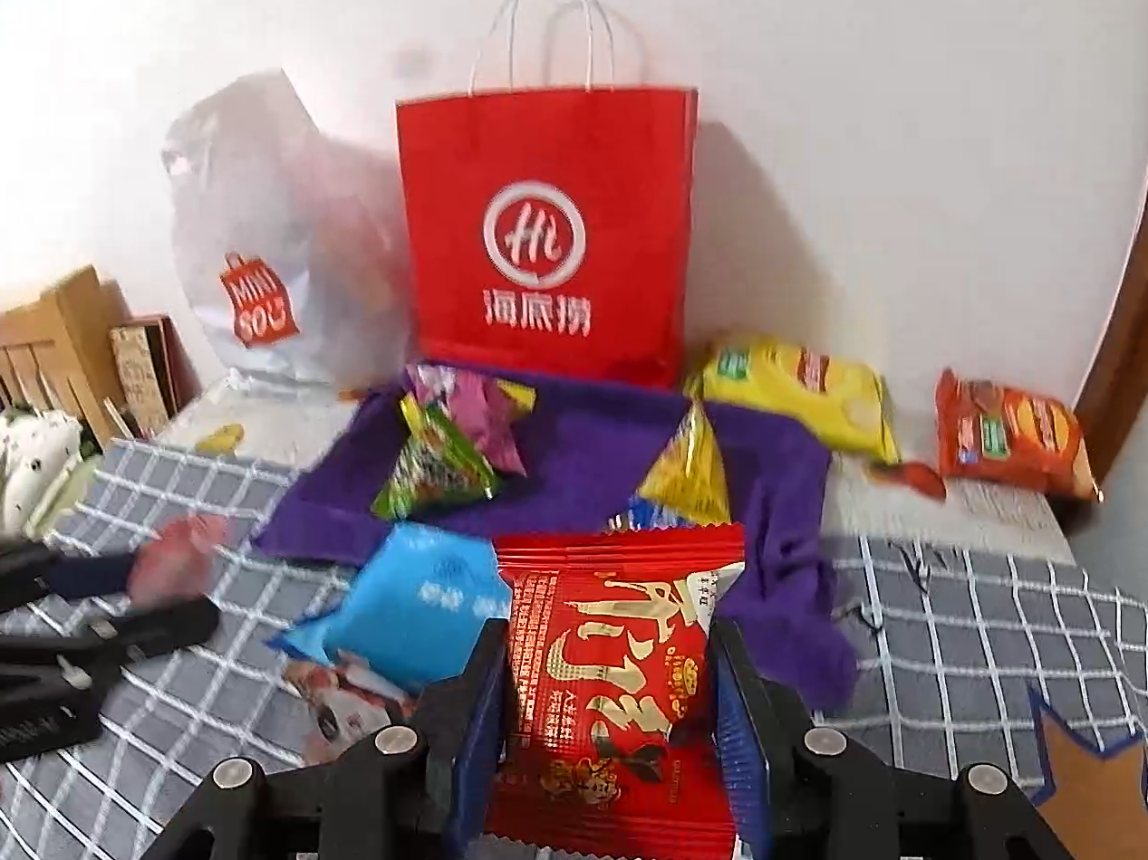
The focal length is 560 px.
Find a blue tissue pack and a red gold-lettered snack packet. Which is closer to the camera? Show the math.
Blue tissue pack: pixel (416, 610), depth ≈ 24.2 cm
Red gold-lettered snack packet: pixel (612, 769), depth ≈ 9.0 cm
Depths: 9.0 < 24.2
Closer: red gold-lettered snack packet
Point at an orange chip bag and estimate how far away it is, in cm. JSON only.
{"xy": [995, 434], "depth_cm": 41.9}
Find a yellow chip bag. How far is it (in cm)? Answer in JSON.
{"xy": [838, 397], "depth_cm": 44.7}
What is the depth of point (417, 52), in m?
0.377
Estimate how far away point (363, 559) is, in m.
0.316
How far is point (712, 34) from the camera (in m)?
0.339
